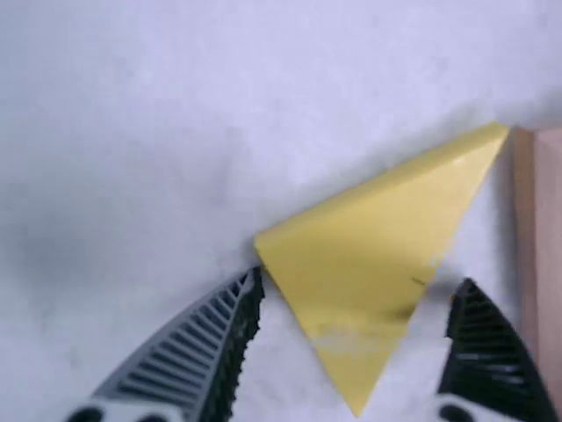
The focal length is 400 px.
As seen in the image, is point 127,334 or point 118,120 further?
point 127,334

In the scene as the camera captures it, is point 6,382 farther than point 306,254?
Yes

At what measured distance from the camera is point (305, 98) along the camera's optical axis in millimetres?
101

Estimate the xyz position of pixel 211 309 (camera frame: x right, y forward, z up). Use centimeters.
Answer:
(-1.8, 10.2, -2.5)

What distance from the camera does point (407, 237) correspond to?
0.11m

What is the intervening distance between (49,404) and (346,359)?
0.343 ft

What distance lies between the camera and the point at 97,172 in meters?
0.11

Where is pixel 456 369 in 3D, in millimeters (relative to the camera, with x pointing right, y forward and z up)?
(37, 85, -34)

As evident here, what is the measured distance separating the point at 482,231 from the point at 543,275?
0.02 metres

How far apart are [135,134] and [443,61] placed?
0.261 ft

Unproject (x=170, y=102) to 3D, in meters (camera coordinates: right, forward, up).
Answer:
(-0.028, 0.101, 0.028)

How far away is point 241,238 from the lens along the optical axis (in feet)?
0.38

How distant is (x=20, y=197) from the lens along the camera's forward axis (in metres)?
0.11

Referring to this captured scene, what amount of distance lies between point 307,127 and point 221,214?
0.03 m

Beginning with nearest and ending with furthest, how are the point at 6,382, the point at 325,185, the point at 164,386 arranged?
1. the point at 164,386
2. the point at 325,185
3. the point at 6,382

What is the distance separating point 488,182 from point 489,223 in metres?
0.01

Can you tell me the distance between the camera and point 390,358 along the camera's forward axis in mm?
131

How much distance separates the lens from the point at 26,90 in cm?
10.0

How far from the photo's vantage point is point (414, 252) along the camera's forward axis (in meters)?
0.11

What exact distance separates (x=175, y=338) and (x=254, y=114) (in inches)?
2.30

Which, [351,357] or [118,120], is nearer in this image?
[118,120]

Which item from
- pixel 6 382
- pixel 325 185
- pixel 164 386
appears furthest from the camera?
pixel 6 382

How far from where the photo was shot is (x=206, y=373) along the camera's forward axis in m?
0.09
